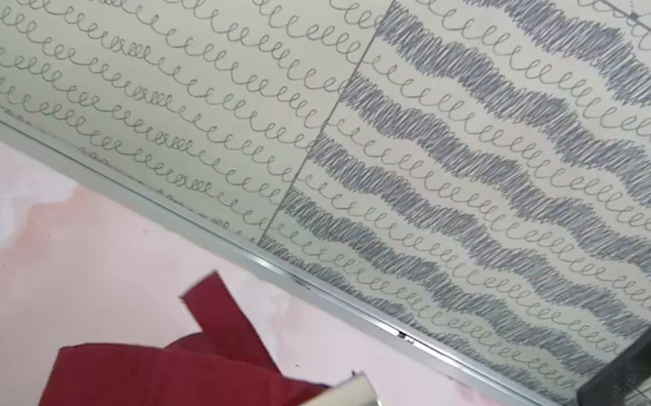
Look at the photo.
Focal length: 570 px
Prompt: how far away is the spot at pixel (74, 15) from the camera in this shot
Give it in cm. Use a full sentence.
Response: From the lens, the spot at pixel (74, 15) is about 43.4cm away.

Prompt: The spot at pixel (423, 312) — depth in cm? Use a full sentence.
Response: The image puts the spot at pixel (423, 312) at a depth of 54.6cm.

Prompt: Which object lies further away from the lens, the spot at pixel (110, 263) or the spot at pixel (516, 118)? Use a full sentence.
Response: Of the spot at pixel (110, 263) and the spot at pixel (516, 118), the more remote from the camera is the spot at pixel (516, 118).

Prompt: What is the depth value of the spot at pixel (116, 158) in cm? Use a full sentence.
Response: The z-distance from the camera to the spot at pixel (116, 158) is 49.6cm.

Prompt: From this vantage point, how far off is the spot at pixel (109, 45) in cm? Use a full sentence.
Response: The camera sees the spot at pixel (109, 45) at a depth of 44.3cm.

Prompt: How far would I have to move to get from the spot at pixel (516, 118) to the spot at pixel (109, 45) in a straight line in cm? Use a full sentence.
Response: A straight line from the spot at pixel (516, 118) to the spot at pixel (109, 45) would be 32.5cm long.

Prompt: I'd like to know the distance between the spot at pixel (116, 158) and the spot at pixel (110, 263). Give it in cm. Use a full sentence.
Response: The direct distance between the spot at pixel (116, 158) and the spot at pixel (110, 263) works out to 16.7cm.

